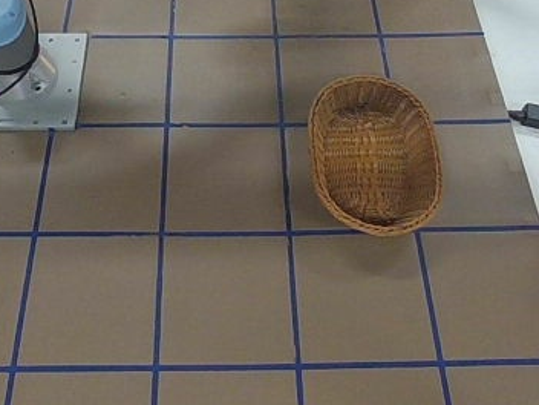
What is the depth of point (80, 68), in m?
1.251
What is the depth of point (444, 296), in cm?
100.0
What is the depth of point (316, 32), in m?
1.305
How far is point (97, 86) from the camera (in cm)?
123.4
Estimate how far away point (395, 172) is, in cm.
110.9
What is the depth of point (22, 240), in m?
1.059
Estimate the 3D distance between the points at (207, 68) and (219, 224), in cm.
37.4
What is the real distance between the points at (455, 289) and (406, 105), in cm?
36.5
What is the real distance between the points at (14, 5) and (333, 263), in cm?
74.9
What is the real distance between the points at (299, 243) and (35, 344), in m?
0.497
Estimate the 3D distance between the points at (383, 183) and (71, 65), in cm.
70.8
